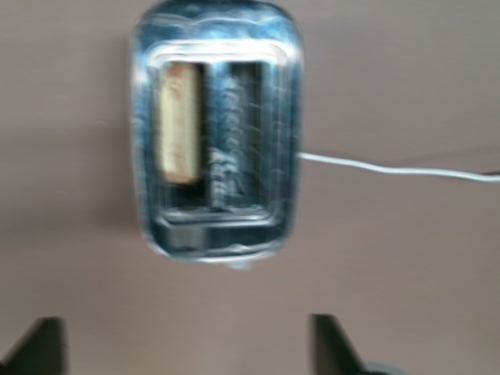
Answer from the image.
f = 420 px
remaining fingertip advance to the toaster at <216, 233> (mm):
235
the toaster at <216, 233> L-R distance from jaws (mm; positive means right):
13
